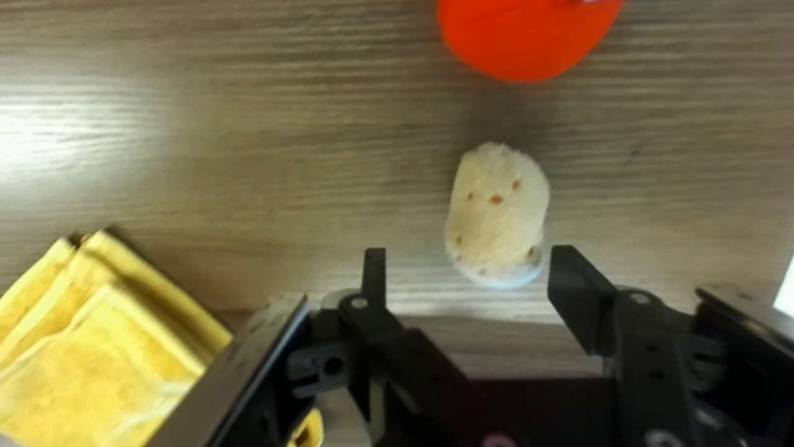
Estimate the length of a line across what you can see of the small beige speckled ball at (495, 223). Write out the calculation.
True size ≈ 5.4 cm
Edge pixels: (489, 287), (504, 143)
Apparent size = √((504 − 489)² + (287 − 143)²) = 145 px
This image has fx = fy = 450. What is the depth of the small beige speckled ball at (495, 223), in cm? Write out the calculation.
Distance = focal length × true size / apparent size = 450 × 5.4 / 145 = 16.8 cm
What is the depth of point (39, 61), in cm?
19.3
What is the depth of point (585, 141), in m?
0.18
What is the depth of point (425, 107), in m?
0.18
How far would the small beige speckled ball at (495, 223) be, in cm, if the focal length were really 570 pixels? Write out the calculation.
Distance = focal length × true size / apparent size = 570 × 5.4 / 145 = 21.2 cm
